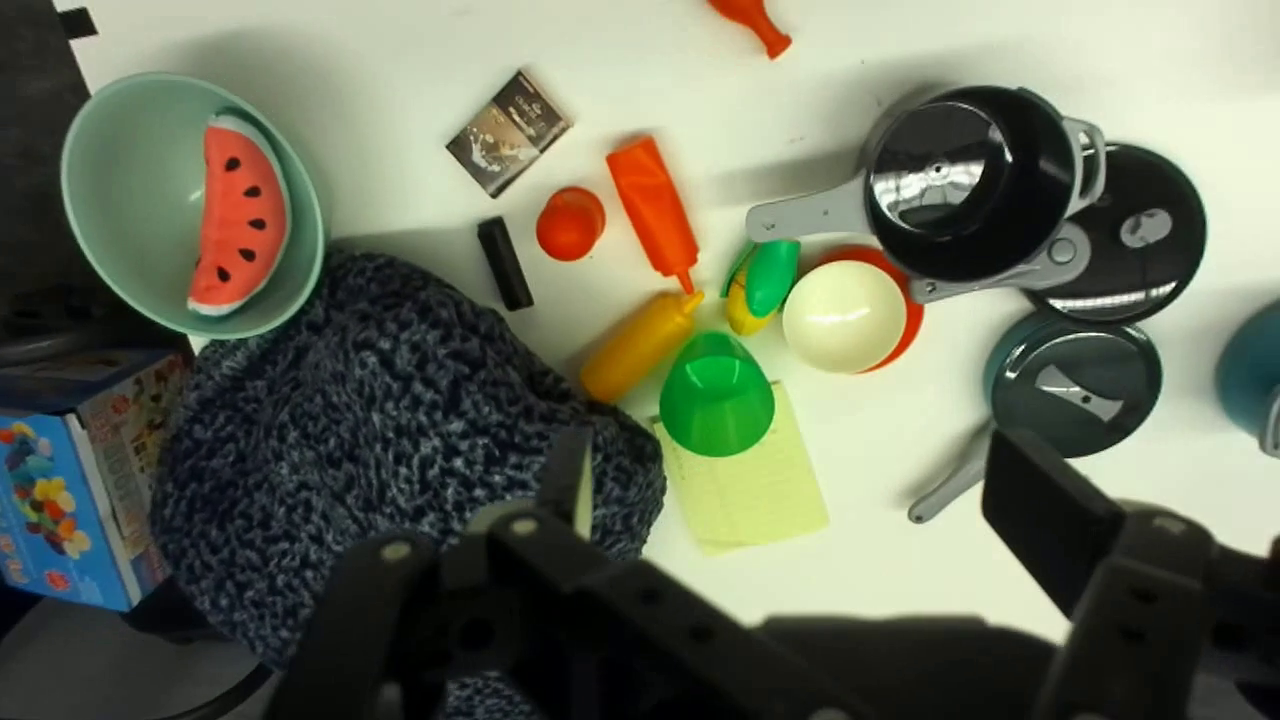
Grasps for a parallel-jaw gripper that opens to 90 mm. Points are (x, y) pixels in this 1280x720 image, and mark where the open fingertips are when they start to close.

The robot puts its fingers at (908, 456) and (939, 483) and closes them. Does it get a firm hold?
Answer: No

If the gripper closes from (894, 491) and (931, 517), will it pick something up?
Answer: Yes

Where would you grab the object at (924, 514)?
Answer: [[921, 458], [937, 522]]

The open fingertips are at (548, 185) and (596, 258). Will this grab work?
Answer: Yes

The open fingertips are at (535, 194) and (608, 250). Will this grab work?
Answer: Yes

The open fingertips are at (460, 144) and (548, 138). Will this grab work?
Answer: No

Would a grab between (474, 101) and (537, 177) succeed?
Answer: Yes

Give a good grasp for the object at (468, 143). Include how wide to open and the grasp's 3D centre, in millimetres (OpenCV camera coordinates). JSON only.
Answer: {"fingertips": [[475, 95], [547, 173]], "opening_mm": 69, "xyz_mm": [-91, -157, 508]}

